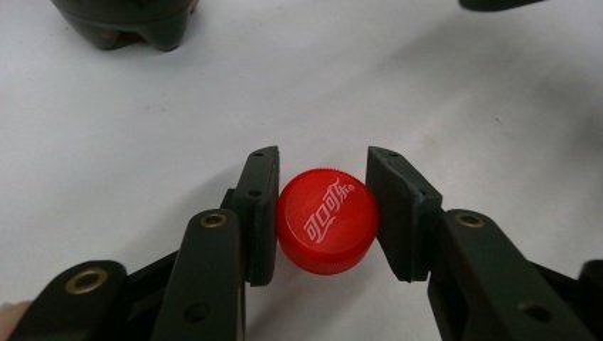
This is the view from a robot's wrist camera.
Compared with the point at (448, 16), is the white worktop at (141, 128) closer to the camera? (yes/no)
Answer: yes
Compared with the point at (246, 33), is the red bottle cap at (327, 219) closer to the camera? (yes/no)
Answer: yes
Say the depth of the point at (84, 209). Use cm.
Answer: 10.9 centimetres
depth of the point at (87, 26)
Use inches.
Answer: 4.8 inches
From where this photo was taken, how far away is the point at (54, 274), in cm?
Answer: 10.0 centimetres
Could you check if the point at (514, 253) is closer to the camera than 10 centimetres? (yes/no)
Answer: yes
